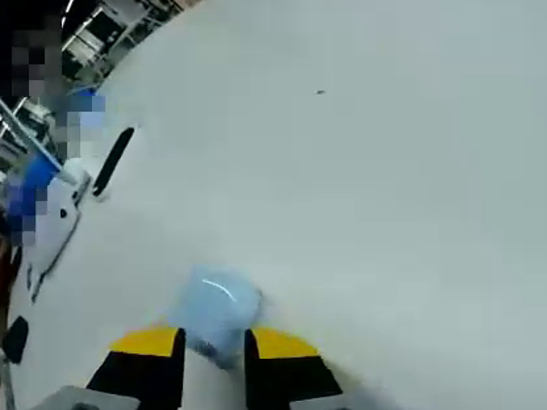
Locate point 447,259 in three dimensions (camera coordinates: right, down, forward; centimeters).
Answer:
(8.0, 2.4, 10.6)

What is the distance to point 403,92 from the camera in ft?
0.52

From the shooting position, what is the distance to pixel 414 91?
15.3cm

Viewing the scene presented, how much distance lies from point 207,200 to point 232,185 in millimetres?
24

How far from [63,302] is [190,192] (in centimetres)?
24.2

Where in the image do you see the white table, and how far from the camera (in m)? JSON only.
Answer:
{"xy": [400, 128], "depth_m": 0.148}

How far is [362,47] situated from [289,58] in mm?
76

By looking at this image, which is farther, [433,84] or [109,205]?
[109,205]

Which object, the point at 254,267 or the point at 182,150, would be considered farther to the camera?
the point at 182,150

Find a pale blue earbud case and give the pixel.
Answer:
(214,312)

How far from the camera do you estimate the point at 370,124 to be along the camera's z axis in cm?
16.2

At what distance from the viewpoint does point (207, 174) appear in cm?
22.4

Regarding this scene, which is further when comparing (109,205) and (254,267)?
(109,205)

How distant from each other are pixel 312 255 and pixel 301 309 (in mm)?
29

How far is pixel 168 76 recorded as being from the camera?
1.394 feet

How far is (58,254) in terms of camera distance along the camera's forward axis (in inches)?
13.16

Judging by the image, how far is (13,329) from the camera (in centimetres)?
28.9

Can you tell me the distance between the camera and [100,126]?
1.850ft

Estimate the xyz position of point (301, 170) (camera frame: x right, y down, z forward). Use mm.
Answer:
(18, -22, 174)
